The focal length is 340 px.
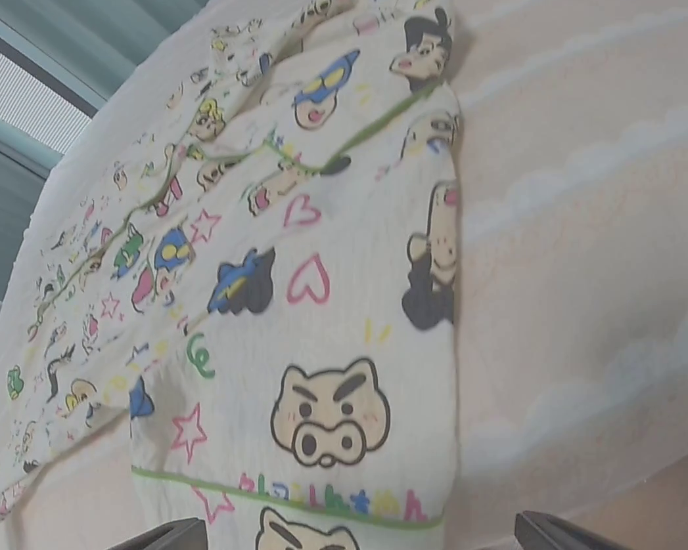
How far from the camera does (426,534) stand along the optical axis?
8.7cm

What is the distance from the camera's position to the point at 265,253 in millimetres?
165

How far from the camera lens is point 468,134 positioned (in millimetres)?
152

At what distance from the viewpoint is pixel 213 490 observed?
12.0 centimetres

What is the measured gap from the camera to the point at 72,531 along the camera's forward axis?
0.166 m

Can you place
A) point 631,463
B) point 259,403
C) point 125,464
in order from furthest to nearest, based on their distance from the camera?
point 125,464 → point 259,403 → point 631,463

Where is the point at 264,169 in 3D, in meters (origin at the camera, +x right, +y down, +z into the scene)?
(-0.047, -0.063, 0.201)

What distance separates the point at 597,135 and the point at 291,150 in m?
0.152

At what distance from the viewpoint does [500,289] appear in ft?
0.365

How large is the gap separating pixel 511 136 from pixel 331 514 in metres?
0.170

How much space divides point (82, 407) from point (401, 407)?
24.7cm

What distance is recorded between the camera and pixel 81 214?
1.471 feet

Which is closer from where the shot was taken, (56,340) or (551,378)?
(551,378)

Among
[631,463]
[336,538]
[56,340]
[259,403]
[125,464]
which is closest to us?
[631,463]

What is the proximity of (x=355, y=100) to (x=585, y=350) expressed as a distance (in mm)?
162

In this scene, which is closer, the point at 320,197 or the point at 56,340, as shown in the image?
the point at 320,197

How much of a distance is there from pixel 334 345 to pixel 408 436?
0.042 m

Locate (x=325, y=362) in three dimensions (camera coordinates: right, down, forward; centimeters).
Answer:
(-0.7, 3.2, 12.0)

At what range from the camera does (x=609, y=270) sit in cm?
9.7

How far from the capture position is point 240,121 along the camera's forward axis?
26.5 centimetres

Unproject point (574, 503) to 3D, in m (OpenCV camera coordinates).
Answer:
(0.074, 0.068, 0.077)

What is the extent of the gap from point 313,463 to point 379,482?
2.5 cm

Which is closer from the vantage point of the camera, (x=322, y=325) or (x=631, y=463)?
(x=631, y=463)
